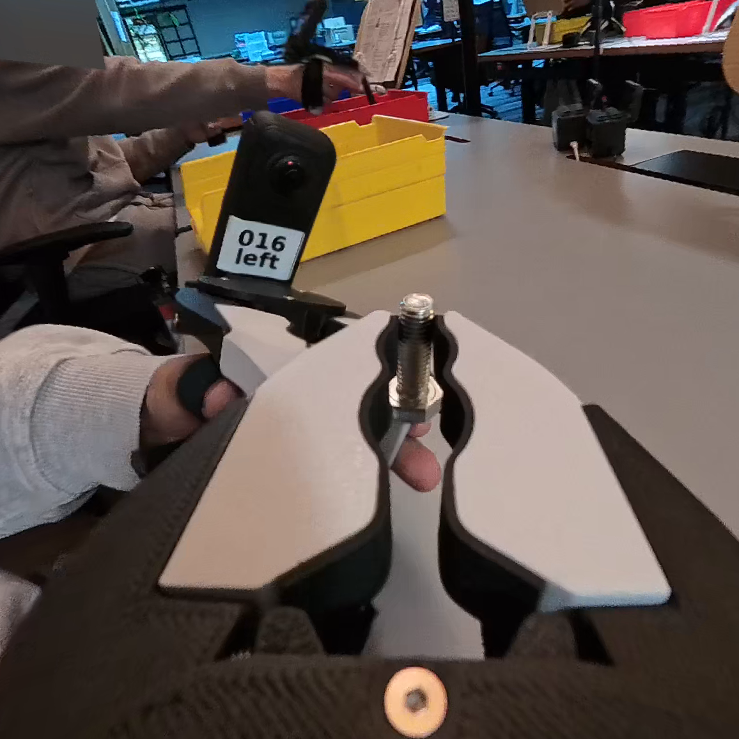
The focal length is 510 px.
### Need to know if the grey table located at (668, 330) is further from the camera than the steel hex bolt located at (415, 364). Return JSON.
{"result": true}

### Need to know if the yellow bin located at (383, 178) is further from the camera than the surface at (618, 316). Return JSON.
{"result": true}

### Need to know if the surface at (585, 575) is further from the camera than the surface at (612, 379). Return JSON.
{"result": false}

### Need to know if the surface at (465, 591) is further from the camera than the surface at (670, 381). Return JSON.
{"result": false}

